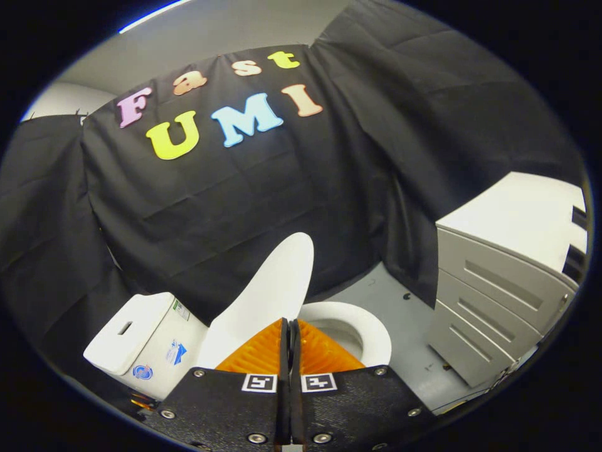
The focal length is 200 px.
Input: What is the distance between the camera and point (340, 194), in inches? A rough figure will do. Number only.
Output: 44
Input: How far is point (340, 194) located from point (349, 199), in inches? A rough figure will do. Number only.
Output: 3
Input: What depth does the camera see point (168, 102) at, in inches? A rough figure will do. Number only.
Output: 31
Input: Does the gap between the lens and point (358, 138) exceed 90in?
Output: nope
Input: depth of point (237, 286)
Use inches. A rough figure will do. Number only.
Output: 43
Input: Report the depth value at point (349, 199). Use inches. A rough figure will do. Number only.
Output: 45
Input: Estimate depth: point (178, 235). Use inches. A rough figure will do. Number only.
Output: 37
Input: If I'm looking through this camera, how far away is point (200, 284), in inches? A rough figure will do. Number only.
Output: 40
